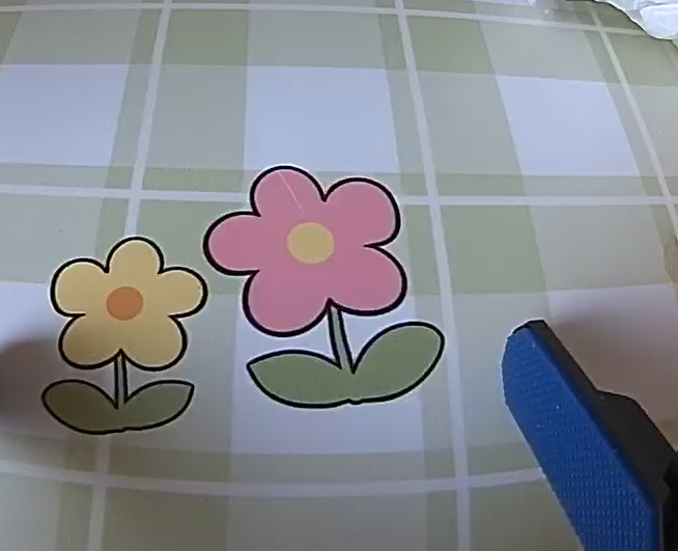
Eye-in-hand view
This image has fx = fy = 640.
(1) Depth estimate for the surface at (43,243), please. Tell me briefly.
Solution: Roughly 12.2cm from the viewpoint.
(2) does the surface at (394,217) exceed 10cm in distance from the camera
(Y/N)
Solution: Y
(3) How far is the surface at (277,483) from the surface at (170,432)? Tell me briefly.
Solution: Best guess: 2.1cm.
(4) The surface at (613,447) is how far from the camera? Tell me briefly.
Solution: Maybe 8.0cm.
